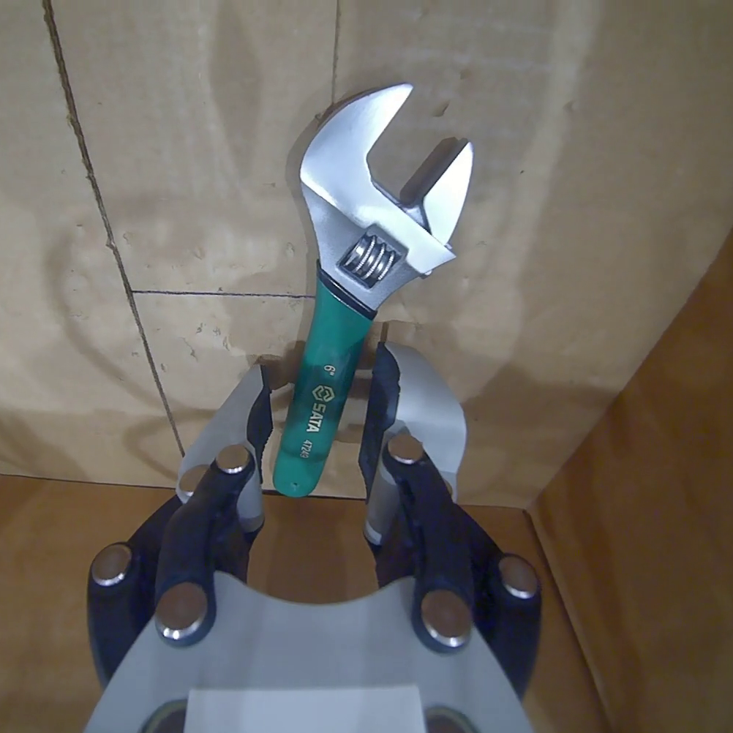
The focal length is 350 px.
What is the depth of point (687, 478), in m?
0.096
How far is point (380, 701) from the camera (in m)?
0.046
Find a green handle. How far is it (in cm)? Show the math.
Position in the image: (322, 391)
Opposite edges: (295, 386), (346, 397)
Size in the image = sqrt((346 - 295)^2 + (397 - 386)^2) = 52 px
Real size ≈ 1.8 cm
Depth = focal length * real size / size in the image = 350 * 1.8 / 52 = 12.1 cm
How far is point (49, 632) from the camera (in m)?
0.133
